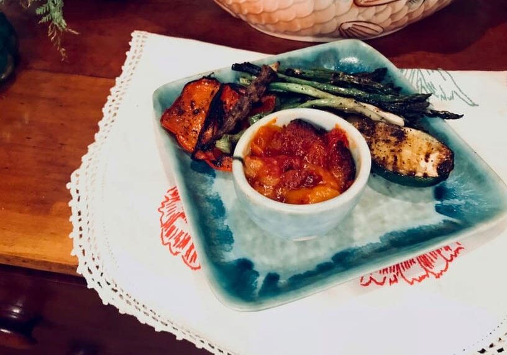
Let's figure out how wide the grilled zucchini half is. (in cm) Digits only.
Answer: 4.1
Does the chunky red sauce fit in 4 centimeters of space side to side?
Answer: No
Distance of the grilled zucchini half at (405, 153) relative to the tomato salsa in ramekin at (299, 173) (cm)? Digits only.
Answer: 8.8
Give me the width of the tomato salsa in ramekin at (299, 173), please. (in cm) Digits only.
Answer: 9.7
